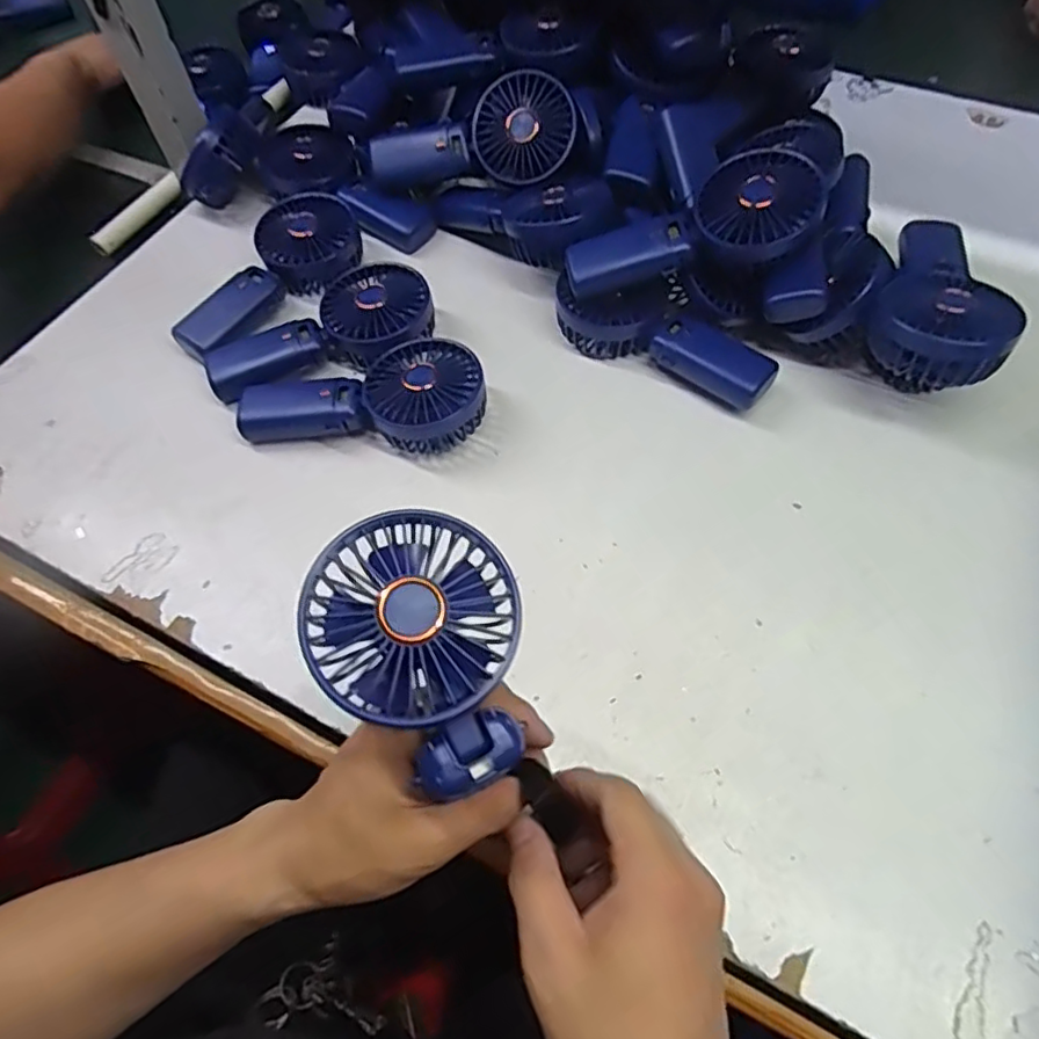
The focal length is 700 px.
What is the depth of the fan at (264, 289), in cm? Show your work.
Edge pixels: (171, 331), (354, 218)
Real span: about 18.0 cm
Span in the image = sqrt((354 - 171)^2 + (331 - 218)^2) = 215 px
Depth = focal length * real span / span in the image = 700 * 18.0 / 215 = 58.6 cm
